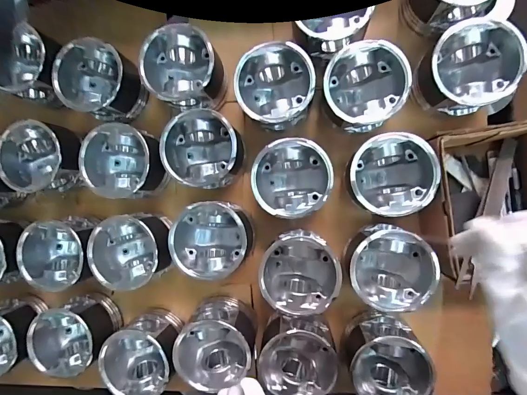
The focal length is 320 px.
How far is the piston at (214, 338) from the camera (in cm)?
49.8
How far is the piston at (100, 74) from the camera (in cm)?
51.7
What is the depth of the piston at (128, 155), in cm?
51.0
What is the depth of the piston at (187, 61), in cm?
49.6
